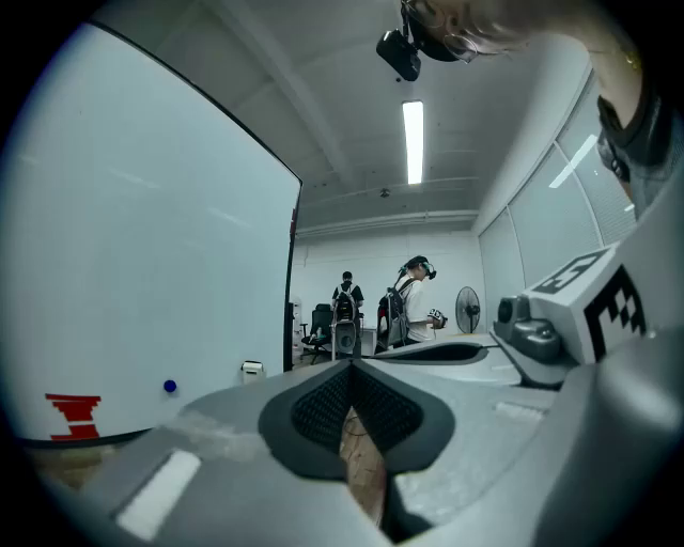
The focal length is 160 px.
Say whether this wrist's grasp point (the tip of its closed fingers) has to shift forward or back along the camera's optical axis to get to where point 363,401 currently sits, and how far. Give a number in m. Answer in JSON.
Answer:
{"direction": "back", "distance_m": 0.022}

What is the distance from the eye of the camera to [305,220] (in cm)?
427.2

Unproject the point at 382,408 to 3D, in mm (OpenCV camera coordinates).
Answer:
(21, 73, 73)

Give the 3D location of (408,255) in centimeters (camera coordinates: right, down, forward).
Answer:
(148.7, -46.4, 354.6)

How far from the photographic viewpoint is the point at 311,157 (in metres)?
2.699

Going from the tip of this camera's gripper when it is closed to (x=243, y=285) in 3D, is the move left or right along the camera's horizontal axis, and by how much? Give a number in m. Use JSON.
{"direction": "left", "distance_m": 0.335}

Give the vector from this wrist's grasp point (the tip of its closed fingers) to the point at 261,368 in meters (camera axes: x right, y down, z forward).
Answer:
(-0.273, 0.243, 0.333)

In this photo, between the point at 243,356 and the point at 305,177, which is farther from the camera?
the point at 305,177

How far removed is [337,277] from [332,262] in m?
0.413

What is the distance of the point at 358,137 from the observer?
225.5 cm

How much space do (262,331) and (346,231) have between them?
12.318 feet

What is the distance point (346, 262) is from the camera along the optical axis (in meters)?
3.935

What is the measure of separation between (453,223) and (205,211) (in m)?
4.485

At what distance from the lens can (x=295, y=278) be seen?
4289mm

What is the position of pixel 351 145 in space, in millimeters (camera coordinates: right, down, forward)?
(124, -2328, 2418)

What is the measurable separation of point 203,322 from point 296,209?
0.599 meters

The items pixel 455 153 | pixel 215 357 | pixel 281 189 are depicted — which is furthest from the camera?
pixel 455 153

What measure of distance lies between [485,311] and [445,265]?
1.382 metres

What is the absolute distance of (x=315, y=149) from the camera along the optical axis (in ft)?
8.276

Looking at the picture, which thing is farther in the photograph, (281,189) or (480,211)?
(480,211)

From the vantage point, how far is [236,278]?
45.2cm

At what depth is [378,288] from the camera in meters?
3.541

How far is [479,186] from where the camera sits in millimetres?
2616

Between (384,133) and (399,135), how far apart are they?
256mm

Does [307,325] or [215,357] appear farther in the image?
[307,325]

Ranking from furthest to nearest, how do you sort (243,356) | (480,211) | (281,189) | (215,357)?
(480,211), (281,189), (243,356), (215,357)

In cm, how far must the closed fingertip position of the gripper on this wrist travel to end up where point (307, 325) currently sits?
399.6
